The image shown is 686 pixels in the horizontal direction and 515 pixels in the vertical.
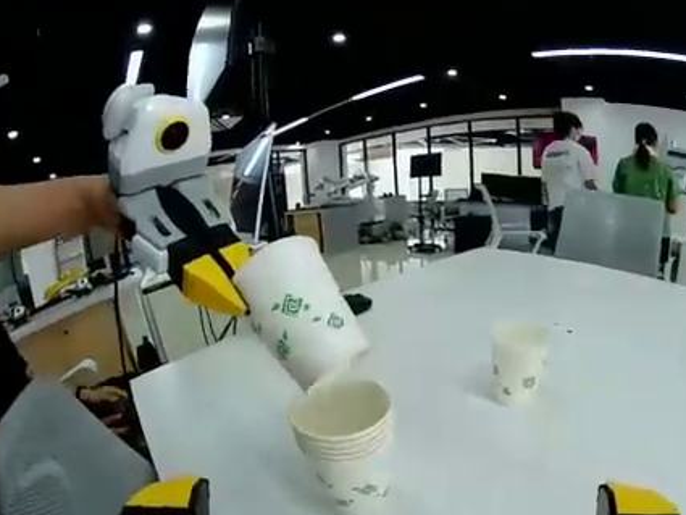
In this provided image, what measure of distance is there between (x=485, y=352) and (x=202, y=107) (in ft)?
1.53

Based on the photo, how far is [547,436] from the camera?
0.862 feet

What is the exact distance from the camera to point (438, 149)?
573.3 centimetres

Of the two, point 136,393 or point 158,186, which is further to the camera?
point 136,393

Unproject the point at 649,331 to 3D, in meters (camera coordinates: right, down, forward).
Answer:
(0.558, 0.107, 0.429)

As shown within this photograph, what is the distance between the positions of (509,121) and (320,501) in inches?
237.53

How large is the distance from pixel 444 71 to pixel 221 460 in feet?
15.51

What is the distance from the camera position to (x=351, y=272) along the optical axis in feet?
13.92

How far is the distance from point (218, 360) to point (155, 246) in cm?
39.3

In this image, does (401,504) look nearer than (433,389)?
Yes

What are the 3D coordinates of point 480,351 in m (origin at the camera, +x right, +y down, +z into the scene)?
(0.203, 0.136, 0.463)

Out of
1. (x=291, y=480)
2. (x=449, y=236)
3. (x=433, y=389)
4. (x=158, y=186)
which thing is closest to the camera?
(x=158, y=186)

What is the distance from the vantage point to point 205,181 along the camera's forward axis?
0.868 ft

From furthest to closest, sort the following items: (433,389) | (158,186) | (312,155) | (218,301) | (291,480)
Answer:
(312,155) > (433,389) > (291,480) > (158,186) > (218,301)

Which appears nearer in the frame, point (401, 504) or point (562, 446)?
point (401, 504)

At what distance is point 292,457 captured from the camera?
29.7cm

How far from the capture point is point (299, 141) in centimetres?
614.8

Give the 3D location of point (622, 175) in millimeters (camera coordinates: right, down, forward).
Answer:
(1818, -681, 1705)

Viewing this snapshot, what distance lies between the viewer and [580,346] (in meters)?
0.43

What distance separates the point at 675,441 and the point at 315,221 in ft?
16.99

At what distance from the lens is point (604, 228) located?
3.400ft

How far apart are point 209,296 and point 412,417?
257 millimetres

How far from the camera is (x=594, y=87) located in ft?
11.59
